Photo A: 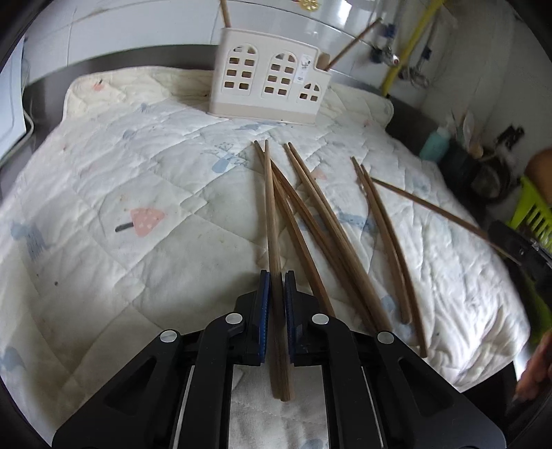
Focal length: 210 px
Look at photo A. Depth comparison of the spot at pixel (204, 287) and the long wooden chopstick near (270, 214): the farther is the long wooden chopstick near (270, 214).
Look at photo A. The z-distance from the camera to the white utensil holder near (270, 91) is 28.1 cm.
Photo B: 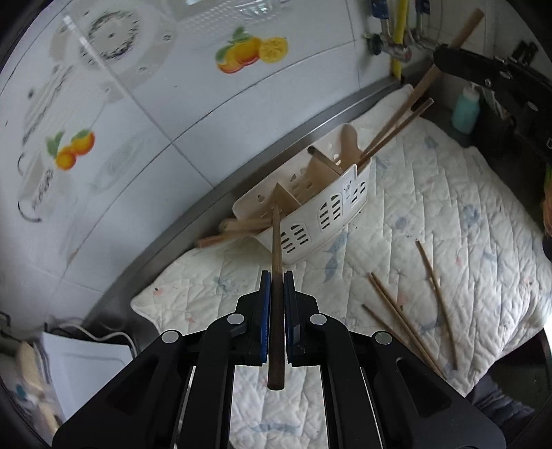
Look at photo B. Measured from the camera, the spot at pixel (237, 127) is 27.2 cm away.
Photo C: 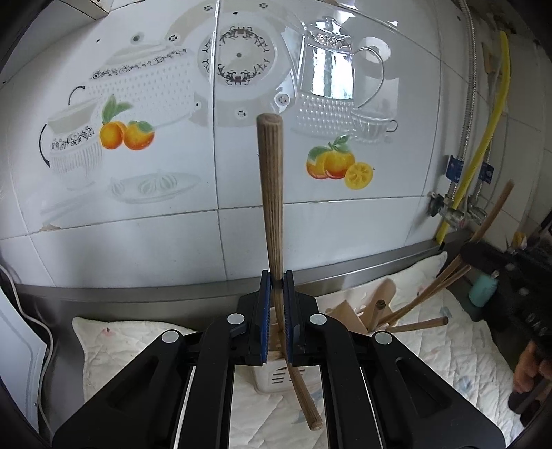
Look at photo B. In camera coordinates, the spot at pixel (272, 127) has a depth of 30.4 cm.
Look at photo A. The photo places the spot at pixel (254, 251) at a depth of 13.9 cm.
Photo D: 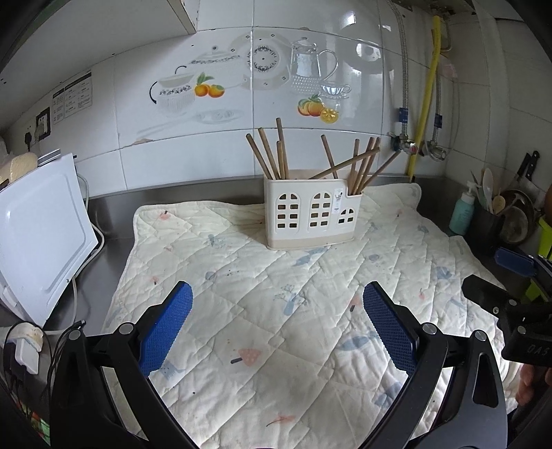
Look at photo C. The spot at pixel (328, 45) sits 16.3 cm from the camera.
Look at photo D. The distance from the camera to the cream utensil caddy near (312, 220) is 39.8 cm.
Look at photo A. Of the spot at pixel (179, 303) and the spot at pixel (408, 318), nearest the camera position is the spot at pixel (179, 303).
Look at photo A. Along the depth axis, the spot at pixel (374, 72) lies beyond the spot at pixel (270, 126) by 11.3 cm.
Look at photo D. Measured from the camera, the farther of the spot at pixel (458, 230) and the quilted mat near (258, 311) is the spot at pixel (458, 230).
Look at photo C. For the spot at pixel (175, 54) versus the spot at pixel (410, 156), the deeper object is the spot at pixel (410, 156).
